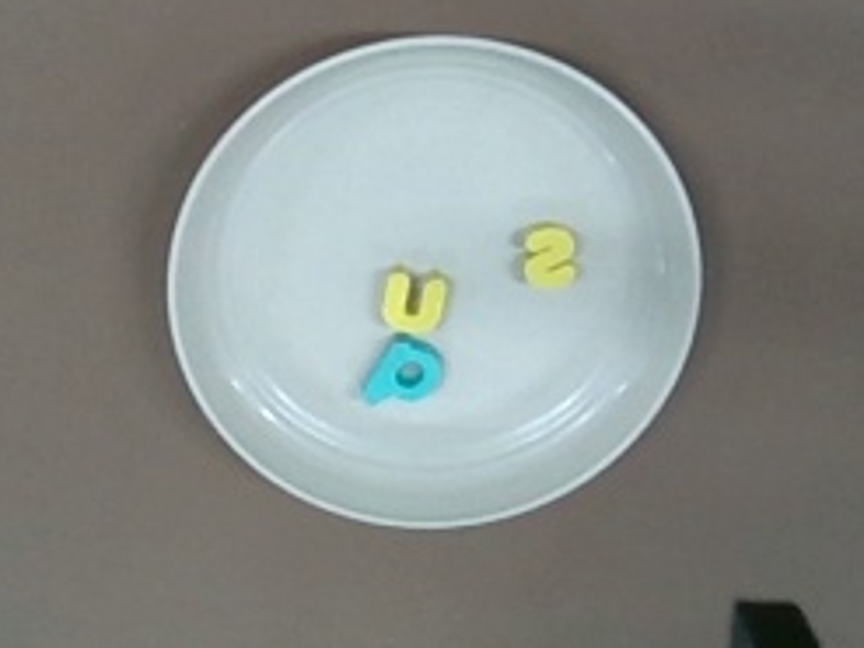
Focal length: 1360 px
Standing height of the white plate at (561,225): 1.7 cm
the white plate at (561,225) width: 19.7 cm
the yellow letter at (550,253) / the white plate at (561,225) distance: 1.2 cm
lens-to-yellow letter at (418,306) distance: 52.3 cm
